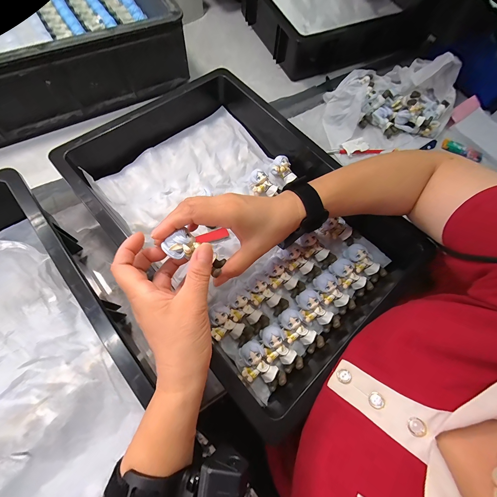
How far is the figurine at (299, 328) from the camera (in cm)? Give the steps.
Edges: (283, 311), (319, 348)
Actual size: about 6.8 cm
Size in pixels = sqrt((319 - 283)^2 + (348 - 311)^2) = 52 px
Focal length: about 230 px
Depth = focal length * actual size / size in pixels = 230 * 6.8 / 52 = 30.1 cm
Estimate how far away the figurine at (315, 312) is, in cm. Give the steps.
Edges: (302, 291), (336, 328)
Actual size: about 6.8 cm
Size in pixels = sqrt((336 - 302)^2 + (328 - 291)^2) = 50 px
Depth = focal length * actual size / size in pixels = 230 * 6.8 / 50 = 31.3 cm
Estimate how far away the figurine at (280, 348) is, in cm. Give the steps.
Edges: (267, 326), (298, 369)
Actual size: about 6.7 cm
Size in pixels = sqrt((298 - 267)^2 + (369 - 326)^2) = 53 px
Depth = focal length * actual size / size in pixels = 230 * 6.7 / 53 = 29.1 cm
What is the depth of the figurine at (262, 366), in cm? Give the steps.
Edges: (246, 342), (280, 385)
Actual size: about 6.6 cm
Size in pixels = sqrt((280 - 246)^2 + (385 - 342)^2) = 55 px
Depth = focal length * actual size / size in pixels = 230 * 6.6 / 55 = 27.6 cm
